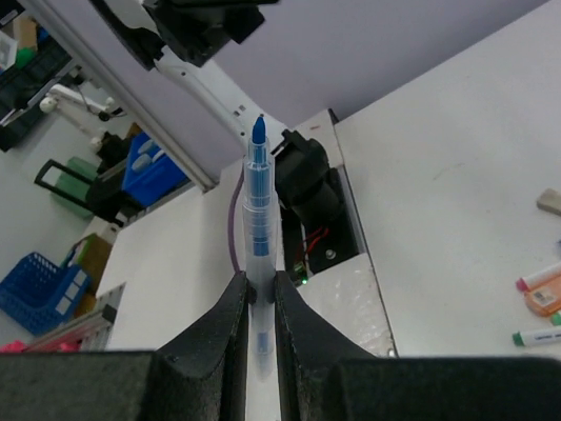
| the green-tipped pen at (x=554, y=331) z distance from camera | 0.355 m |
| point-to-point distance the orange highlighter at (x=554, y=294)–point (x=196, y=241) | 0.588 m |
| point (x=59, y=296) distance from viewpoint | 2.162 m |
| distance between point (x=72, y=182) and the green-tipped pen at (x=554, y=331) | 2.415 m |
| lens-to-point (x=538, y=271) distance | 0.406 m |
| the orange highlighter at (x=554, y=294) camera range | 0.372 m |
